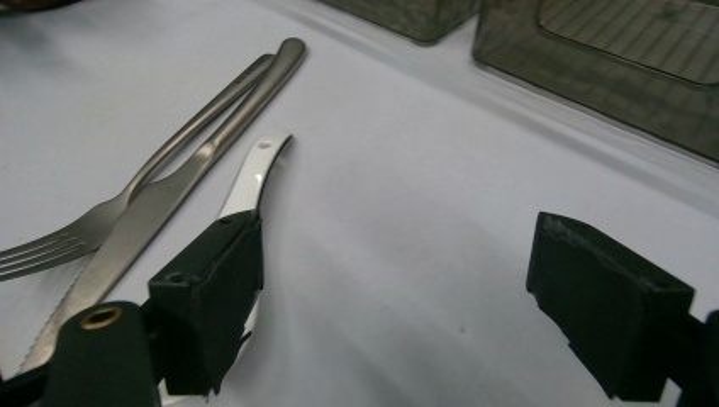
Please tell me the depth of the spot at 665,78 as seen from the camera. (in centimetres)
16 cm.
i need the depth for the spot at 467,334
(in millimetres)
127 mm.
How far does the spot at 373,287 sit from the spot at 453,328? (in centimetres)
3 cm.
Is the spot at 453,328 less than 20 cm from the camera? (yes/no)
Yes.
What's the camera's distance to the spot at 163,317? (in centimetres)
6 cm.
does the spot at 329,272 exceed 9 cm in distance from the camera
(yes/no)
Yes.
